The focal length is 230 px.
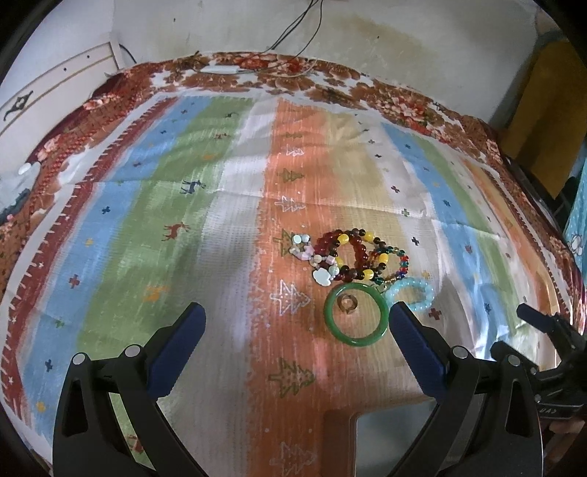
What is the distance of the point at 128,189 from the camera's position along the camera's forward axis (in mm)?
268

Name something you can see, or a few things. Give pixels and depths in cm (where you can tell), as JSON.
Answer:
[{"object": "yellow garment", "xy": [542, 103]}, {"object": "light blue bead bracelet", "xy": [413, 293]}, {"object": "white charm bracelet", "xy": [316, 261]}, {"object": "white headboard", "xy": [55, 95]}, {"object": "small brown ring", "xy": [346, 303]}, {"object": "striped bedspread", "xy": [147, 226], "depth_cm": 24.0}]

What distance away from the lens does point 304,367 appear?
7.38 inches

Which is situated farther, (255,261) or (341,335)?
(255,261)

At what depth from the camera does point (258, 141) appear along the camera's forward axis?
1.289 feet

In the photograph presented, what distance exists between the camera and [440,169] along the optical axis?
1.654 ft

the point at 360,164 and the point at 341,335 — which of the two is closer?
the point at 341,335

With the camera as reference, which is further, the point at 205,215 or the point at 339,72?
the point at 339,72

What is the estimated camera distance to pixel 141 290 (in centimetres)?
19.3

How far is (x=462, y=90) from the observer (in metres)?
0.726

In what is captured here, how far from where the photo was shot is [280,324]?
209mm

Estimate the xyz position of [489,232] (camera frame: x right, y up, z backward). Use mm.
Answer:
(463, 25, -397)

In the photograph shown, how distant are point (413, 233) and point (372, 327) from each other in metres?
0.177

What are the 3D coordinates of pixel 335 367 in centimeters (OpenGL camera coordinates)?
(3.6, -12.2, -19.3)

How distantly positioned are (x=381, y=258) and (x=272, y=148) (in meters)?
0.271

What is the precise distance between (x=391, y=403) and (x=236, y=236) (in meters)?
0.256

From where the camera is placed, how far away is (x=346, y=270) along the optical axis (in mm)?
248

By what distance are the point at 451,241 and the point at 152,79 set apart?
1.033 m
